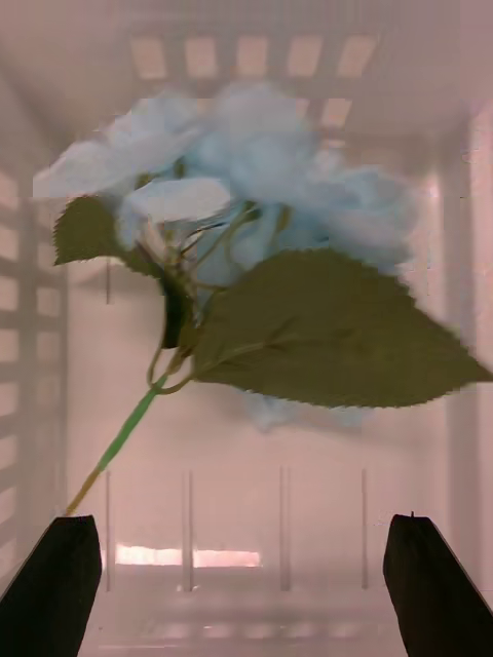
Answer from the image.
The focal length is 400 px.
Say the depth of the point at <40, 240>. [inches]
about 9.1 inches
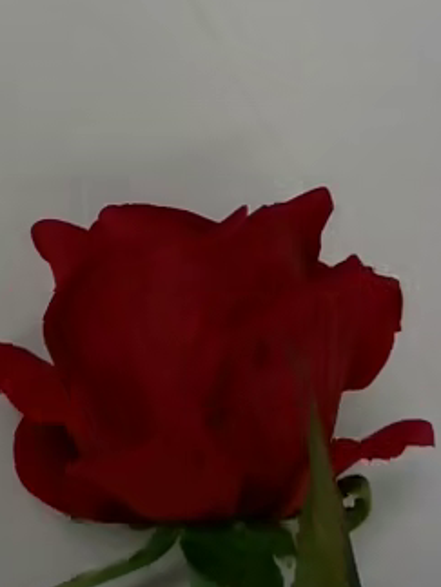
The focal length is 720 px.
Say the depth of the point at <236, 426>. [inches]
about 4.7 inches
